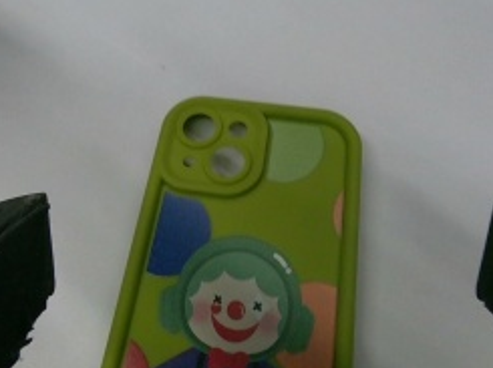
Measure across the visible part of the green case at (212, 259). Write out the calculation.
Actual span ≈ 7.5 cm
Edge pixels: (130, 256), (355, 265)
Span in the image = √((355 - 130)² + (265 - 256)²) = 225 px
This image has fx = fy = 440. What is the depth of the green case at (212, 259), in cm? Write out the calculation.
Depth = focal length × actual span / span in the image = 440 × 7.5 / 225 = 14.7 cm
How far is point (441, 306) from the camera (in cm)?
14.5
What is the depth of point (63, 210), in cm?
17.1
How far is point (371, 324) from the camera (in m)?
0.145
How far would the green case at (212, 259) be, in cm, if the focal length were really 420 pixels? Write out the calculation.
Depth = focal length × actual span / span in the image = 420 × 7.5 / 225 = 14.0 cm
